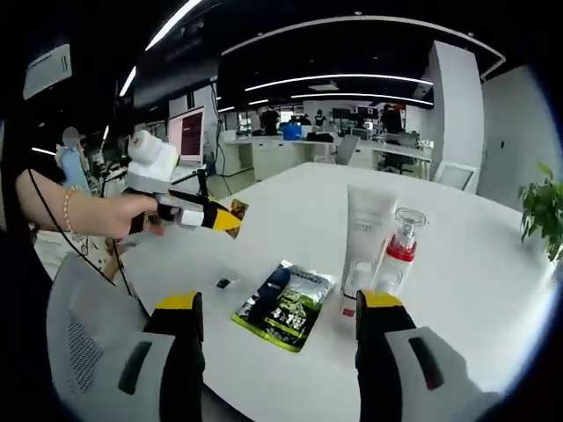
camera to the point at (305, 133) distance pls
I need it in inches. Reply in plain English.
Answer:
Seen from the camera, the point at (305, 133) lies at a depth of 113.3 inches.
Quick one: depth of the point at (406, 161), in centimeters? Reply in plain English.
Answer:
The range from the camera to the point at (406, 161) is 265.4 centimeters.
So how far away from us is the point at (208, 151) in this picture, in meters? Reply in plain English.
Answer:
The camera is separated from the point at (208, 151) by 3.556 meters.
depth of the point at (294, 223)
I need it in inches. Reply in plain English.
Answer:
The point at (294, 223) lies at roughly 20.1 inches from the camera.
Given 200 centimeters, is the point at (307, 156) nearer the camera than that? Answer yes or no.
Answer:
no
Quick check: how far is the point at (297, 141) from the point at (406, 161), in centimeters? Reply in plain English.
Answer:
The segment joining the point at (297, 141) and the point at (406, 161) has a length of 199.7 centimeters.
